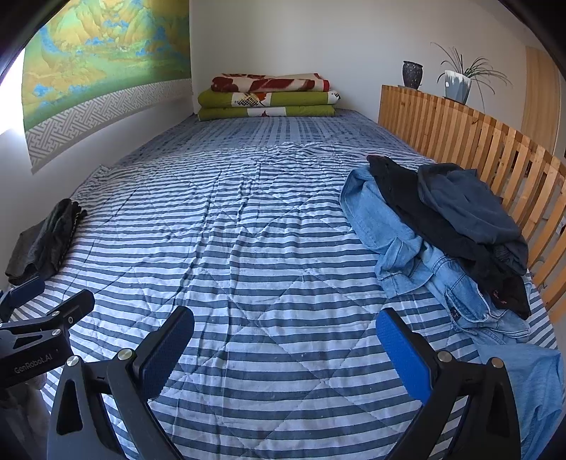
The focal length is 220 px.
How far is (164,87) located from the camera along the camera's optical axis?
0.92m

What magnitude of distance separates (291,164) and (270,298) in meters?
0.38

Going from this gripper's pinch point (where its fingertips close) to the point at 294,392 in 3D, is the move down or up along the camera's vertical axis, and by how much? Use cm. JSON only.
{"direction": "down", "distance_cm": 10.2}

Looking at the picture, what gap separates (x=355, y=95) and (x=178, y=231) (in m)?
1.60

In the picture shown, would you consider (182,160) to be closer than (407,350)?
No

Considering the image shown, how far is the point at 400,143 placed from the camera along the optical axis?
78.3cm

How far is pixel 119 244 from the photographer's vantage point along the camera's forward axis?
0.33 meters

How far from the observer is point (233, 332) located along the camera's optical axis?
21.6 centimetres

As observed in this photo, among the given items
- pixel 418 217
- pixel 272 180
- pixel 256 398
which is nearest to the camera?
pixel 256 398

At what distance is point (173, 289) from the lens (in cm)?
25.6

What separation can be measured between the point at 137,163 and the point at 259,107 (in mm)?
762

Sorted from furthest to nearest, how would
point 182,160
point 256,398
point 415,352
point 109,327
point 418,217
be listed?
1. point 182,160
2. point 418,217
3. point 109,327
4. point 256,398
5. point 415,352

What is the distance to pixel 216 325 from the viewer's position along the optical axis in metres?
0.22

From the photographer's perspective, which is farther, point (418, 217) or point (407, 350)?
point (418, 217)

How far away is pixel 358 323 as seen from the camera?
0.22 meters

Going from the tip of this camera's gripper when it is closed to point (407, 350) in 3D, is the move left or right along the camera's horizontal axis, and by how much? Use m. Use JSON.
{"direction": "right", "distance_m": 0.049}

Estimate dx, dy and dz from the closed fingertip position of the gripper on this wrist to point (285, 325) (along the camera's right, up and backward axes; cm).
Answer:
(0.1, -5.2, -9.4)

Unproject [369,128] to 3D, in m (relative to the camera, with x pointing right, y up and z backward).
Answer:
(0.441, 0.593, -0.944)

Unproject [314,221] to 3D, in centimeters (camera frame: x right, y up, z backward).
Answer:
(5.0, 3.6, -35.1)

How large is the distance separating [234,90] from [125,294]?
4.031 feet

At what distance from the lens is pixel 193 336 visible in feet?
0.69

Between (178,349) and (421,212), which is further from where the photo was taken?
(421,212)

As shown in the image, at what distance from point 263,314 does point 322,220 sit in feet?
0.61

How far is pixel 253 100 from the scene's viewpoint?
1.04 m

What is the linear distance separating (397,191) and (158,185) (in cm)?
54.3

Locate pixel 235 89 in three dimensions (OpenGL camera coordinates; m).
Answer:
(-0.279, 0.890, -1.007)

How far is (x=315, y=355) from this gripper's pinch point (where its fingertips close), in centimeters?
10.5
